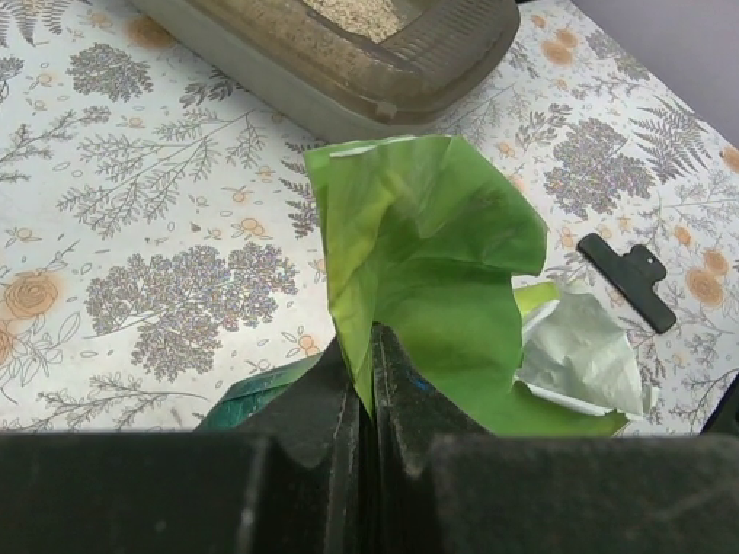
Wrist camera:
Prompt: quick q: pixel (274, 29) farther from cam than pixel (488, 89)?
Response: No.

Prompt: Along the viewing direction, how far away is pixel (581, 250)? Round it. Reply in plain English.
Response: Roughly 0.49 m.

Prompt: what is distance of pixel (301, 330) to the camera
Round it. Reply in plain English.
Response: About 0.38 m from the camera.

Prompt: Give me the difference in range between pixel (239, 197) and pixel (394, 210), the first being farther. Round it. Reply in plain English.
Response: My estimate is 0.30 m.

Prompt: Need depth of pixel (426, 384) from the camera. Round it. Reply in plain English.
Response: Maybe 0.10 m.

